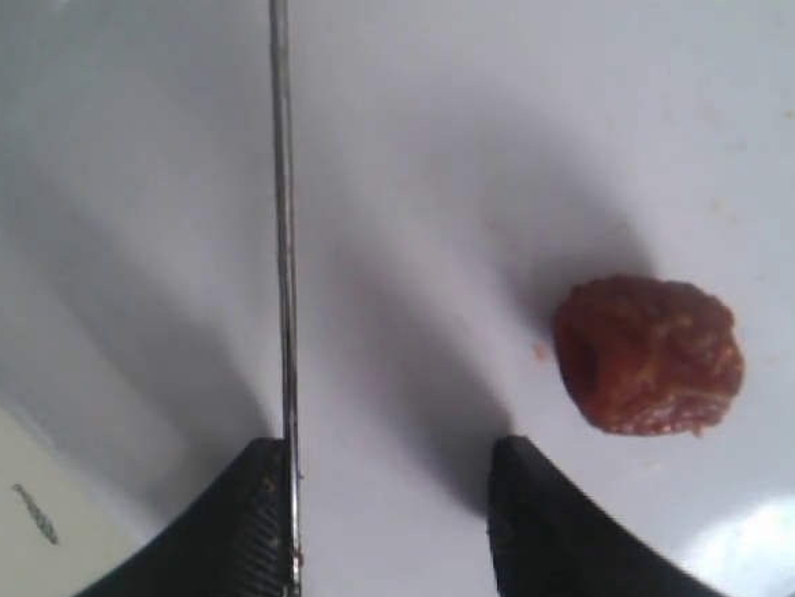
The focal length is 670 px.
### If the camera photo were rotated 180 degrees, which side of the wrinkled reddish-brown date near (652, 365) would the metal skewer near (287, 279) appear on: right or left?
Right.

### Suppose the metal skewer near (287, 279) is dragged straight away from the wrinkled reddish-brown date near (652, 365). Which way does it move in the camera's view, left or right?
Left.

